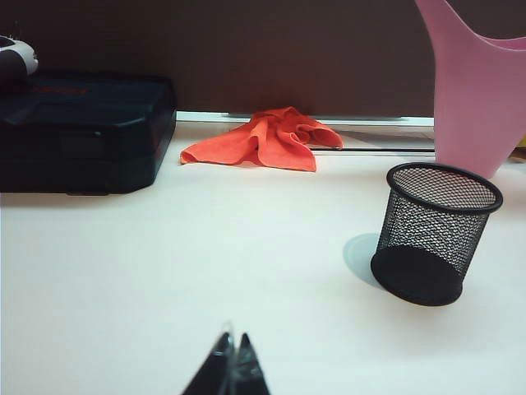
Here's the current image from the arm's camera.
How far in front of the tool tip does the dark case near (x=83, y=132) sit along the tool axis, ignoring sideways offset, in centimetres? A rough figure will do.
Close to 33 cm.
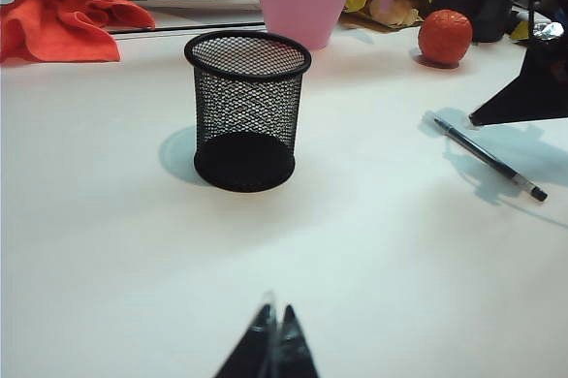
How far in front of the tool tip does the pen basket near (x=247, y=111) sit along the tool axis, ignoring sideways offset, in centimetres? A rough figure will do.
Close to 21 cm.
